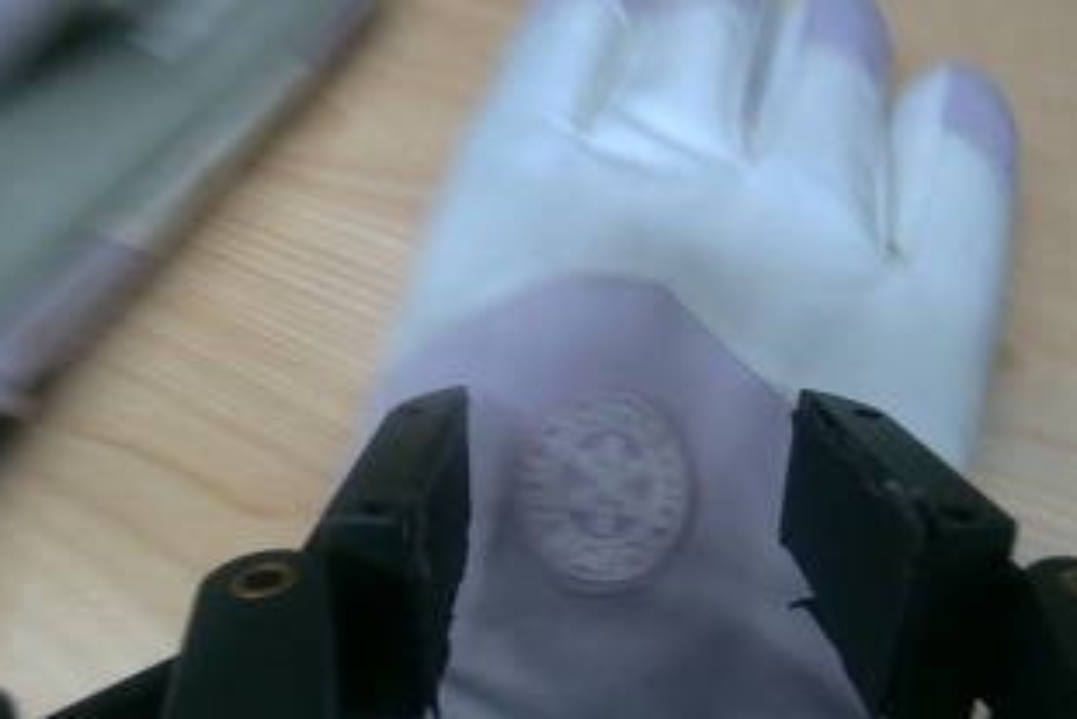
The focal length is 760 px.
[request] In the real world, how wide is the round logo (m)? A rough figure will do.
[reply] 0.03
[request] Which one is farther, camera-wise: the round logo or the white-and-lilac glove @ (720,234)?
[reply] white-and-lilac glove
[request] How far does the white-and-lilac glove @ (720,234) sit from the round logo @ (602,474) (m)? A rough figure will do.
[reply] 0.06
